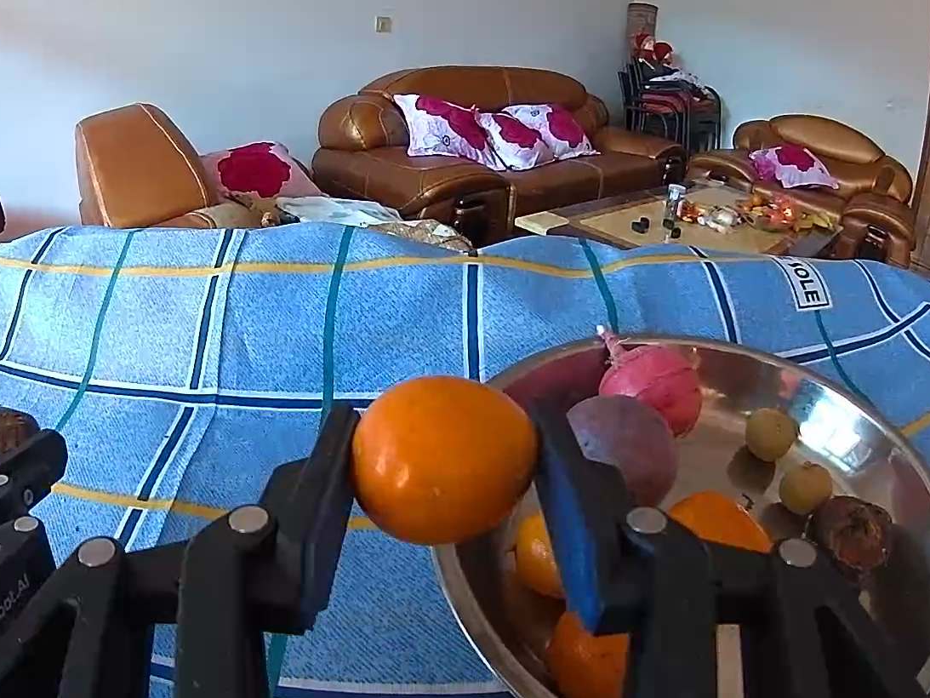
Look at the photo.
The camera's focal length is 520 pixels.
From the camera's view, to catch the pink fruit at (651, 373) before it topples sideways into the orange at (443, 449), put the support on its left or right side?

left

Suppose you skip the pink fruit at (651, 373) except when it is farther from the camera than the orange at (443, 449). Do you skip the pink fruit at (651, 373)?

no

If the purple fruit at (618, 430) and the orange at (443, 449) traded places, would the purple fruit at (618, 430) then be on the right or left of the orange at (443, 449) in the photo?

left

Suppose the orange at (443, 449) and the purple fruit at (618, 430) traded spots. Would the orange at (443, 449) then be nearer the camera than the purple fruit at (618, 430)?

no

To spot the blue checked cloth at (188, 361) near the beginning of an edge-to-edge sweep of the photo, should the sweep begin at the left or right edge?

left

